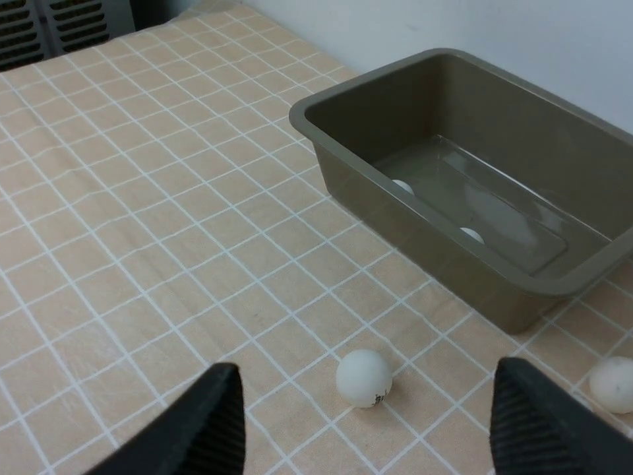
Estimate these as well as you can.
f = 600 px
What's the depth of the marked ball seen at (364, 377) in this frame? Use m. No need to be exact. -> 0.40 m
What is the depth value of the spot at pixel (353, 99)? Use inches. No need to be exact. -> 23 in
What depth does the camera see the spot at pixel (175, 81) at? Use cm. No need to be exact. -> 75 cm
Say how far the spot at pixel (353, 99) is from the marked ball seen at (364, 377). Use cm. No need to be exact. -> 29 cm
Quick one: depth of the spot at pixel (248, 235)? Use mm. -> 555 mm
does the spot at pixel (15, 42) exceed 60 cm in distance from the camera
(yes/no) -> yes
